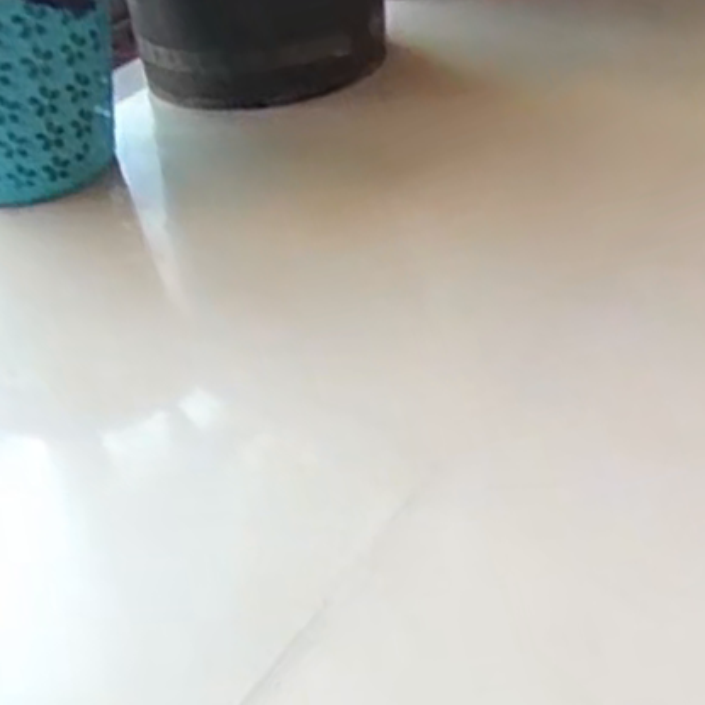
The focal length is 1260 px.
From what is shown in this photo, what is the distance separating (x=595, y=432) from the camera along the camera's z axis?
5.127ft

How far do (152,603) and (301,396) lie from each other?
11.83 inches

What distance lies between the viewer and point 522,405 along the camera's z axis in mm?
1556

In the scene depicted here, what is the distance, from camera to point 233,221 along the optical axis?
4.632 feet

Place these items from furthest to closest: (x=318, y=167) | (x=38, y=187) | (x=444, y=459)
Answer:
(x=444, y=459) → (x=318, y=167) → (x=38, y=187)

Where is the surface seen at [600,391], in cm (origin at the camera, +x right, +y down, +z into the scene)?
(30.2, 4.8, 156.3)

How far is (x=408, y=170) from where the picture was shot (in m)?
1.475

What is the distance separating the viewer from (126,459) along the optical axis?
1.421m

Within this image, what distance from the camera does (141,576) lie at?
144.5 cm

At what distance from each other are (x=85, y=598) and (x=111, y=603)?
0.031 metres

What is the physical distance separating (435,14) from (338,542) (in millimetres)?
663

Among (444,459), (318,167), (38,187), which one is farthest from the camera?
(444,459)

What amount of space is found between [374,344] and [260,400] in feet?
0.506

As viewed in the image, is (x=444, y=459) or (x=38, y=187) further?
(x=444, y=459)

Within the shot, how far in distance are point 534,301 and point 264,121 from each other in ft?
1.345

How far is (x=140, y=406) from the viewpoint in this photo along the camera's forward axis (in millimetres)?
1412

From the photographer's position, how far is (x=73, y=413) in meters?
1.375

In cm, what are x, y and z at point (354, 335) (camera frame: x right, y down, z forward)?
(0.2, -2.0, 151.4)

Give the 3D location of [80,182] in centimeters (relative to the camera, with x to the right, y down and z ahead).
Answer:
(-28.6, -17.9, 131.9)

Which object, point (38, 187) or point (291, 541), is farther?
point (291, 541)

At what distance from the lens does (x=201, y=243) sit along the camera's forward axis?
1.408m

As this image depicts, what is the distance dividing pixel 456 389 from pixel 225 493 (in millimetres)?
309

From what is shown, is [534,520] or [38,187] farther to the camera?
[534,520]
